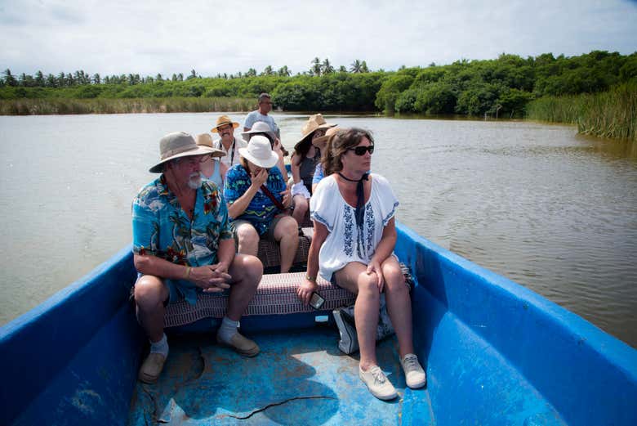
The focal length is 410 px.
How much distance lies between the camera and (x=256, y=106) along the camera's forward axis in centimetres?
3656

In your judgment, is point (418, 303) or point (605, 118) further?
point (605, 118)

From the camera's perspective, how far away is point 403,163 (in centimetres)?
1292

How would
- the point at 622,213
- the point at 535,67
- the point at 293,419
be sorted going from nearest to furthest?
the point at 293,419 → the point at 622,213 → the point at 535,67

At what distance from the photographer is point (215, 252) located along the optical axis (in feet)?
7.46

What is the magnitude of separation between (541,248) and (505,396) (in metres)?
4.58

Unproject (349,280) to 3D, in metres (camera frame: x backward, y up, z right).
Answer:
(-2.20, -0.37, 0.17)

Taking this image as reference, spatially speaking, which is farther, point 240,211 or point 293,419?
point 240,211

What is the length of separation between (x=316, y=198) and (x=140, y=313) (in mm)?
1073

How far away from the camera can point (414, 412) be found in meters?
1.84

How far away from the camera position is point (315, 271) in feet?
7.63

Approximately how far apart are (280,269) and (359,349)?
115cm

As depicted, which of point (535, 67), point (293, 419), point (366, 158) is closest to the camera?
point (293, 419)

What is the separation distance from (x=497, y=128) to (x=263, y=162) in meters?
25.4

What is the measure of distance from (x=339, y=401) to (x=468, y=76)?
5991 cm

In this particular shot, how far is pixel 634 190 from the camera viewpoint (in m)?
8.30

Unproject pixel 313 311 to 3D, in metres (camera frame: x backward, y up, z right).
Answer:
(-2.41, -0.58, -0.03)

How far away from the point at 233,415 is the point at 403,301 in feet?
3.19

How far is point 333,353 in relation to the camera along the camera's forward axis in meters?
2.31

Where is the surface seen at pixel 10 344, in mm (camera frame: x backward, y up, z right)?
(-1289, -416, -976)

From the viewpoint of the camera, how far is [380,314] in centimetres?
236

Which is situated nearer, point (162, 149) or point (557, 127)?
point (162, 149)

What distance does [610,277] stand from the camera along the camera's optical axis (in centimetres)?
443
